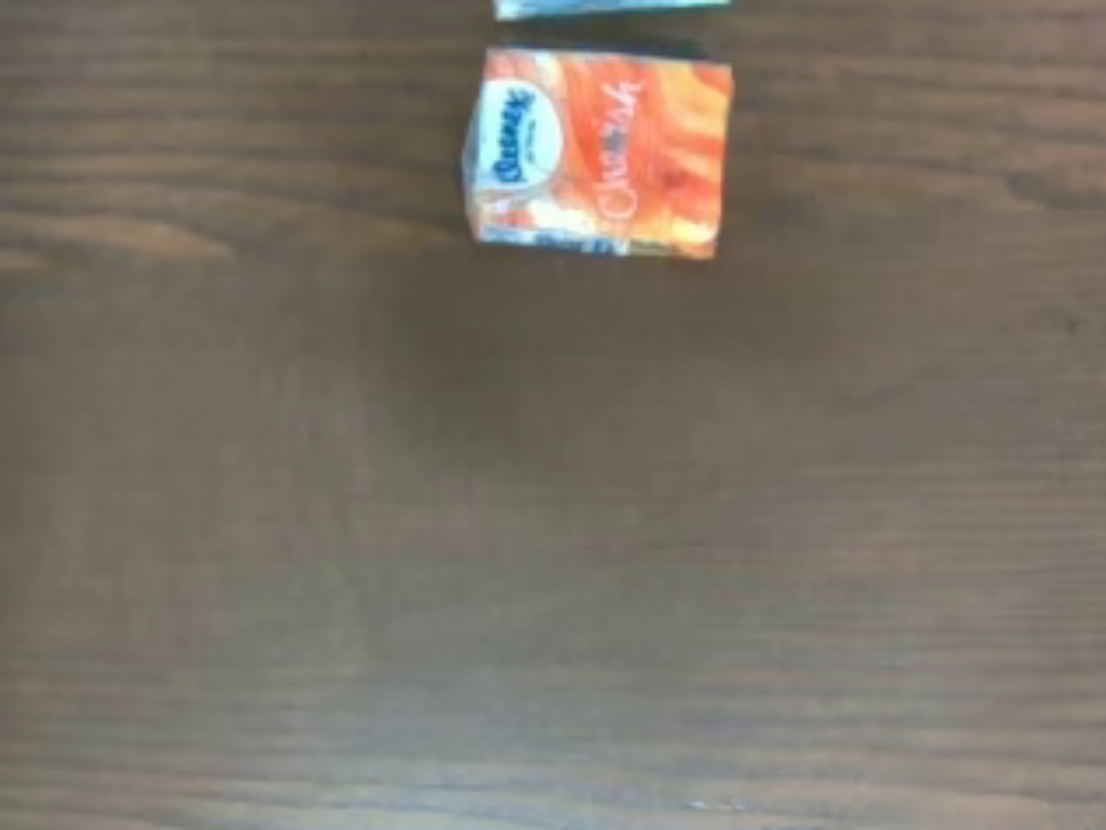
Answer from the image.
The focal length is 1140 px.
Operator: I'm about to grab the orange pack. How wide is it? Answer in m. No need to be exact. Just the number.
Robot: 0.07
